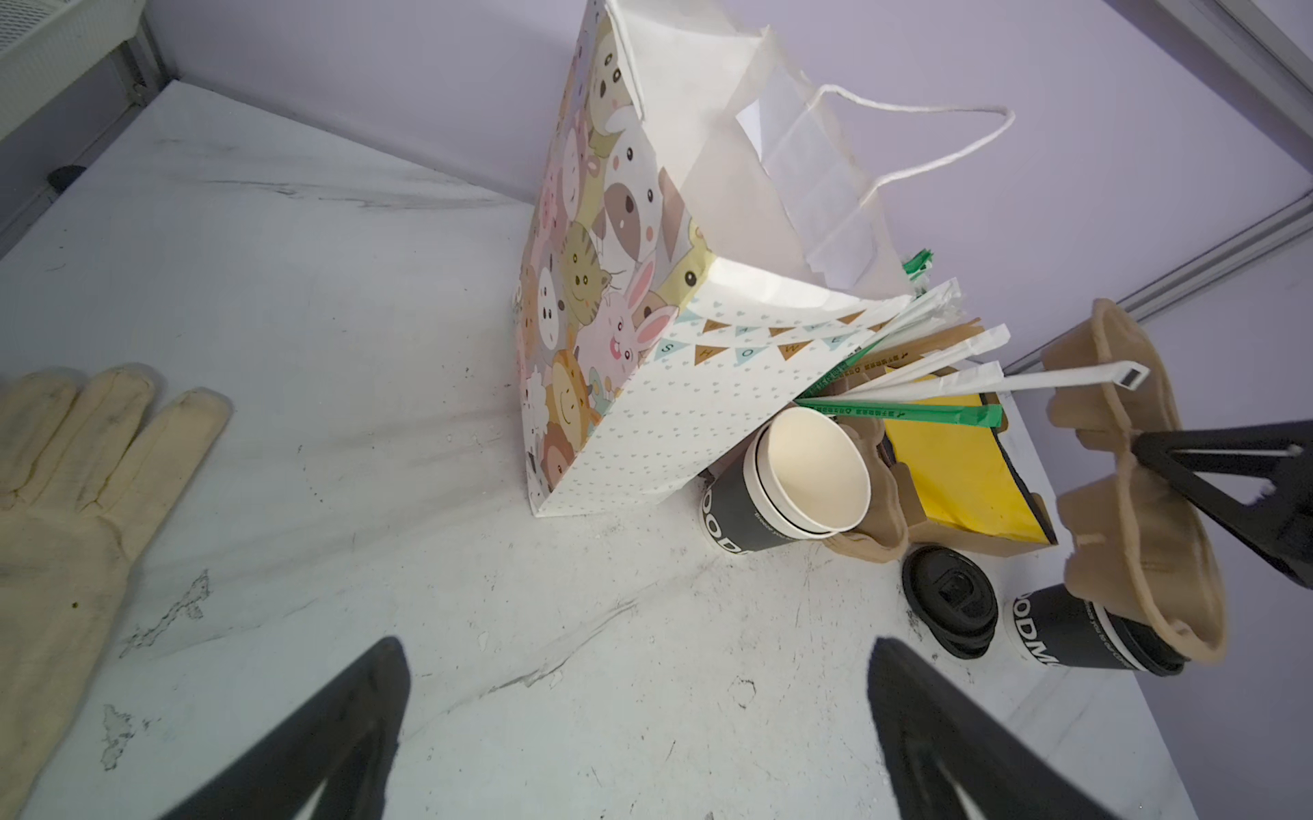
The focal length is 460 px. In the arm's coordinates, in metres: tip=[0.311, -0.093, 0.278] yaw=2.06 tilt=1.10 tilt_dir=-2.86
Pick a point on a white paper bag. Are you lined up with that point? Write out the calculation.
White paper bag: at (675, 383)
Where the gripper would land if it went straight down: (485, 716)
Gap right in the image ~ 0.046 m
Gap up in the image ~ 0.124 m
Image right, in the arm's axes = (cos(yaw), sin(yaw)) = (cos(2.06), sin(2.06)) = (-0.470, 0.883)
Image up, in the arm's axes = (-sin(yaw), cos(yaw)) = (-0.883, -0.470)
Move = gap right * image right + gap up * image up = 0.046 * (-0.470, 0.883) + 0.124 * (-0.883, -0.470) = (-0.131, -0.018) m
Goal = tip + move = (0.311, -0.093) + (-0.131, -0.018) = (0.180, -0.111) m
Distance to move = sqrt((-0.131)**2 + (-0.018)**2) = 0.132 m
Lined up (within 0.02 m)? 0.132 >= 0.02, so no
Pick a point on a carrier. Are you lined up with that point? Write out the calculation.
Carrier: at (1137, 525)
Where the gripper would land if it went straight down: (485, 716)
Gap right in the image ~ 0.327 m
Gap up in the image ~ 0.083 m
Image right, in the arm's axes = (cos(yaw), sin(yaw)) = (cos(2.06), sin(2.06)) = (-0.470, 0.883)
Image up, in the arm's axes = (-sin(yaw), cos(yaw)) = (-0.883, -0.470)
Move = gap right * image right + gap up * image up = 0.327 * (-0.470, 0.883) + 0.083 * (-0.883, -0.470) = (-0.227, 0.250) m
Goal = tip + move = (0.311, -0.093) + (-0.227, 0.250) = (0.084, 0.157) m
Distance to move = sqrt((-0.227)**2 + 0.250**2) = 0.338 m
Lined up (within 0.02 m)? 0.338 >= 0.02, so no
